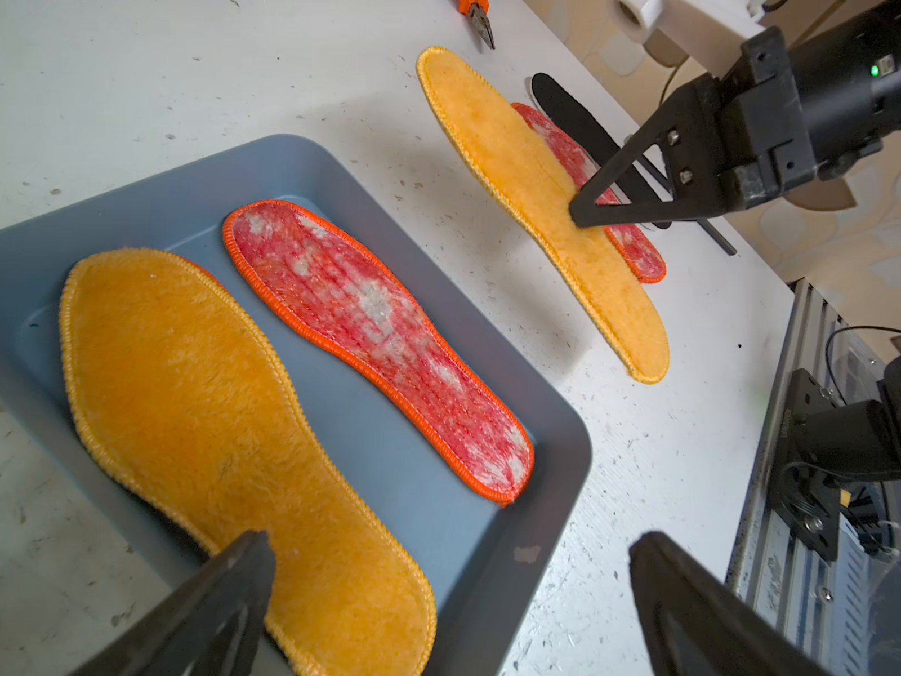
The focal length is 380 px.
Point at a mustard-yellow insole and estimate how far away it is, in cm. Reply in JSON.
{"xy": [507, 153], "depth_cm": 23.3}
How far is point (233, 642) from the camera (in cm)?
8.1
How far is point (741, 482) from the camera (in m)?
0.326
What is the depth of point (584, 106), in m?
0.480
